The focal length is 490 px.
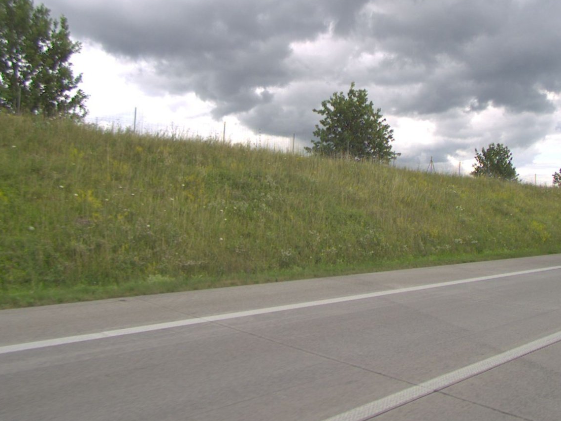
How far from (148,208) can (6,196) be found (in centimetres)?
396

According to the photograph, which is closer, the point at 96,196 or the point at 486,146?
the point at 96,196

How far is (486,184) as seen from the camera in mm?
41053

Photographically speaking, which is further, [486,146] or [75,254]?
[486,146]

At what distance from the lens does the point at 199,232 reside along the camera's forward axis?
53.3 feet

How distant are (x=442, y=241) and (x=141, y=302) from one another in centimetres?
1815

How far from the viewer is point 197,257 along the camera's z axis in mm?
14764

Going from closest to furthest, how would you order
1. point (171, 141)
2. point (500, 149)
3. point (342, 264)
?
1. point (342, 264)
2. point (171, 141)
3. point (500, 149)

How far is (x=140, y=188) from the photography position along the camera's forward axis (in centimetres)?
1770

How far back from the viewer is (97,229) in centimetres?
1438

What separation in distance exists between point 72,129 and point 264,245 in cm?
989

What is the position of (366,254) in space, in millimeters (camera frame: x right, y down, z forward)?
(3450, 1668, 19354)

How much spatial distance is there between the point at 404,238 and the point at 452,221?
19.6 feet

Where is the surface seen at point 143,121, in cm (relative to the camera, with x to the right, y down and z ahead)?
(-637, -396, 2308)

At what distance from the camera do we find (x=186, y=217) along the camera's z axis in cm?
1675

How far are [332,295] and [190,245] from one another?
6739mm

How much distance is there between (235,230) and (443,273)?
24.1 ft

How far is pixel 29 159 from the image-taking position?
16796 millimetres

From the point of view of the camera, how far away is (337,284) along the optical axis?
11.1 m

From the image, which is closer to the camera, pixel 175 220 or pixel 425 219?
pixel 175 220

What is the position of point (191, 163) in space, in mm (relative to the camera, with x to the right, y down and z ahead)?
(-3985, -2014, 22172)

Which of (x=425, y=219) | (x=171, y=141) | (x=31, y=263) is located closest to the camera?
(x=31, y=263)

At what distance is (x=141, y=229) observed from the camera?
1492 centimetres
